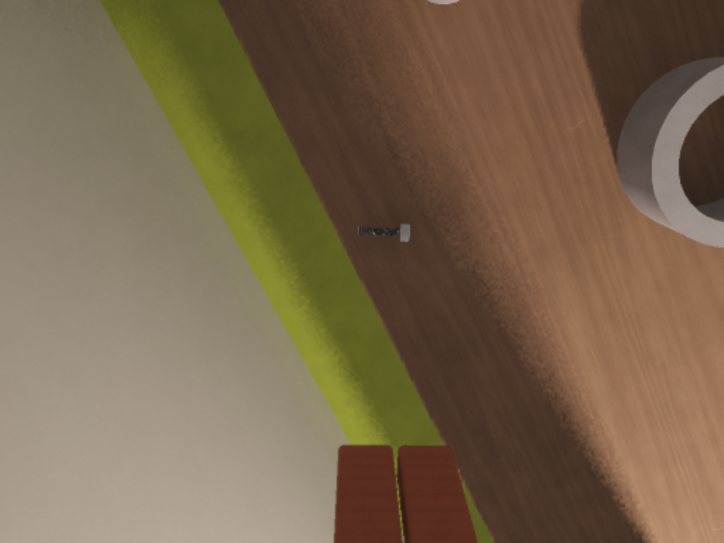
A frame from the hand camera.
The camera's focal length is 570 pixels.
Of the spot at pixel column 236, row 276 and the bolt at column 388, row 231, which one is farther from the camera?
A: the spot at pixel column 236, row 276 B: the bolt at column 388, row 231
A
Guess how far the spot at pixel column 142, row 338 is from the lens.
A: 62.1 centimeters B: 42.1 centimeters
A
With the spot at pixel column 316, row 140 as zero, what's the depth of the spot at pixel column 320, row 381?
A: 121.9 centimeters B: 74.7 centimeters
B
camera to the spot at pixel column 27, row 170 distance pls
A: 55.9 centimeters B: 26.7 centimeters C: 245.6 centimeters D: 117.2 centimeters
A
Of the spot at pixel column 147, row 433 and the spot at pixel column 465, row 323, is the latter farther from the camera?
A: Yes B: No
B
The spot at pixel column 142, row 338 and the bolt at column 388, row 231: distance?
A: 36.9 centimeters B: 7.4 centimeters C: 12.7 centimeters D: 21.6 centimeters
A
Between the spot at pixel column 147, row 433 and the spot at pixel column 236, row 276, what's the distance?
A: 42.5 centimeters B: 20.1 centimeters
A
